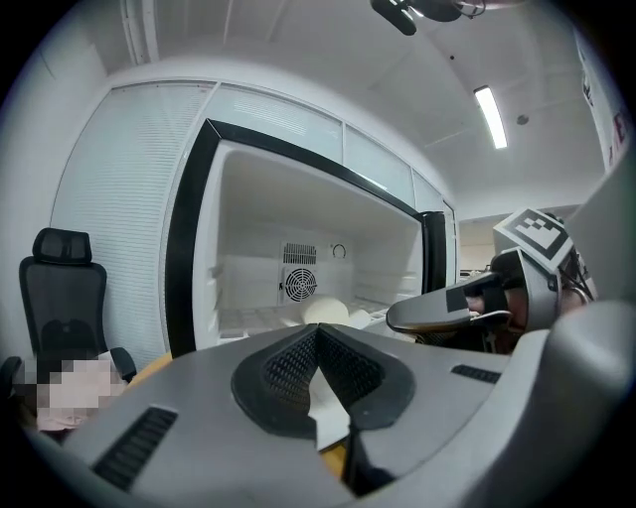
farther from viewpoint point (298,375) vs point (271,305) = point (271,305)
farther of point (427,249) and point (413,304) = point (427,249)
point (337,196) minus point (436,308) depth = 92 millimetres
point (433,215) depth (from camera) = 268 millimetres
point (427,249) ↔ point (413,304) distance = 225 millimetres
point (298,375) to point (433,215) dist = 357 millimetres
